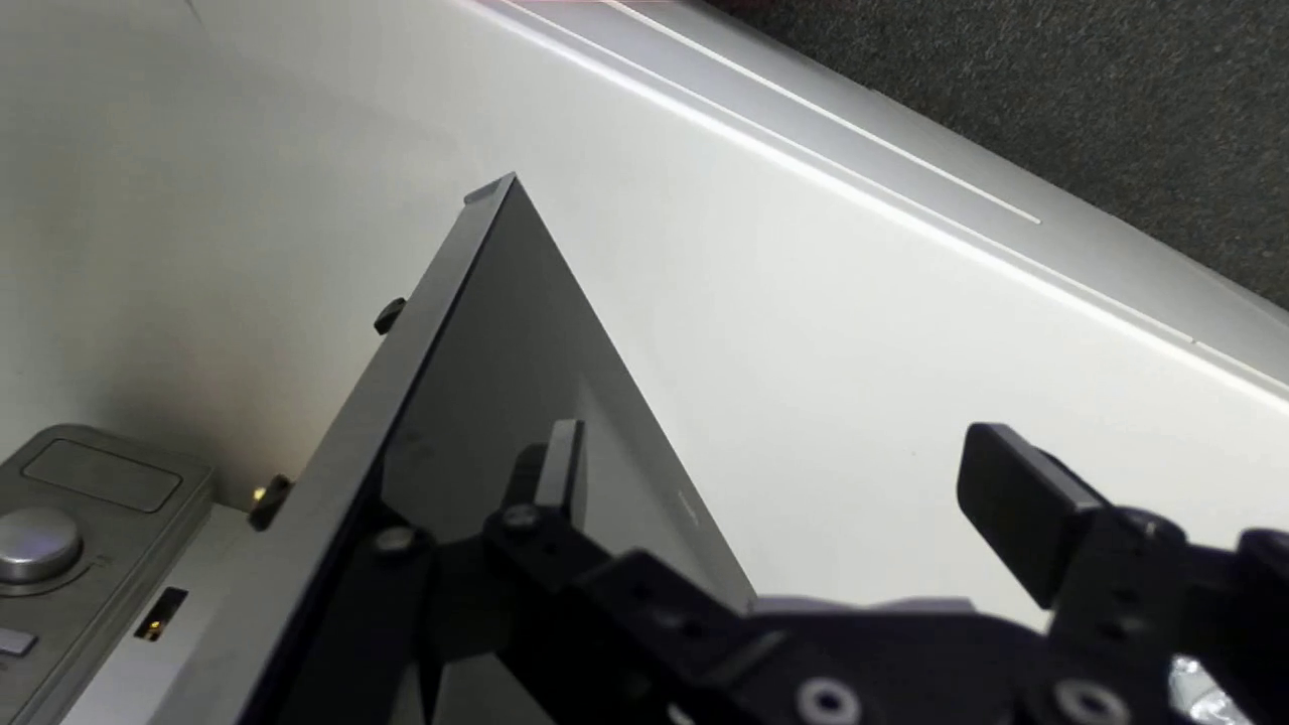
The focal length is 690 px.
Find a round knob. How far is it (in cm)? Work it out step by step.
Position in the image: (37, 530)
Edges: (40, 508), (40, 580)
Size in pixels = 580 - 508 = 72 px
Actual size ~ 3.1 cm
Depth = focal length * actual size / size in pixels = 690 * 3.1 / 72 = 29.7 cm
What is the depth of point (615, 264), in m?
0.32
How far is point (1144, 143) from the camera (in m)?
1.17
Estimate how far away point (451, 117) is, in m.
0.28
